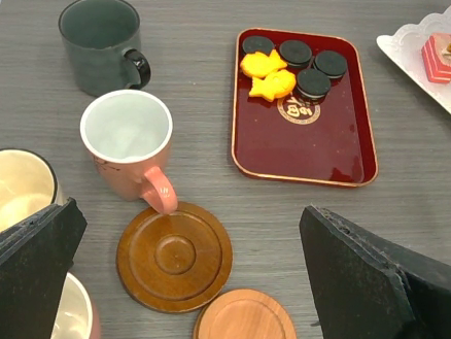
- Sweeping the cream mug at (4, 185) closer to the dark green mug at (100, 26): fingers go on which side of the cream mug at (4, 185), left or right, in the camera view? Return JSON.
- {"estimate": "left"}
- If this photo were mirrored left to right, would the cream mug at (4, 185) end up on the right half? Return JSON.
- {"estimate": "yes"}
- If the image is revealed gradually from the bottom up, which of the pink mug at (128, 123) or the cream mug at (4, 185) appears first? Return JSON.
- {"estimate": "the cream mug"}
